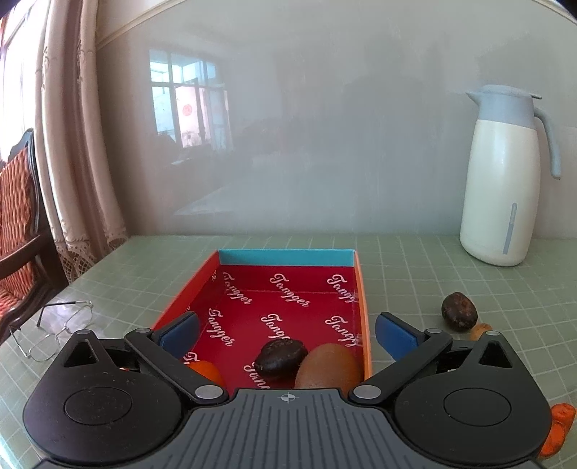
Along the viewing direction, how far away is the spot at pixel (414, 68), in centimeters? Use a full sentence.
Measured from the camera, the spot at pixel (414, 68) is 33.9 centimeters away.
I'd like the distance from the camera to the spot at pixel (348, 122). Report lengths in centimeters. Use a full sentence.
The spot at pixel (348, 122) is at a depth of 41.2 centimeters.
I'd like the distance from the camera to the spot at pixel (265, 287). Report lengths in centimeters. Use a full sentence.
The spot at pixel (265, 287) sits 33.2 centimeters from the camera.
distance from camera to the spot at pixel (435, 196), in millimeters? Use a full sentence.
The distance between the lens and the spot at pixel (435, 196) is 426 millimeters.
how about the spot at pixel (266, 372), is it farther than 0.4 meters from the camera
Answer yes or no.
no
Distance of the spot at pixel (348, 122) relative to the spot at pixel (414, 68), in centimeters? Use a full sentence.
The spot at pixel (414, 68) and the spot at pixel (348, 122) are 15.7 centimeters apart.
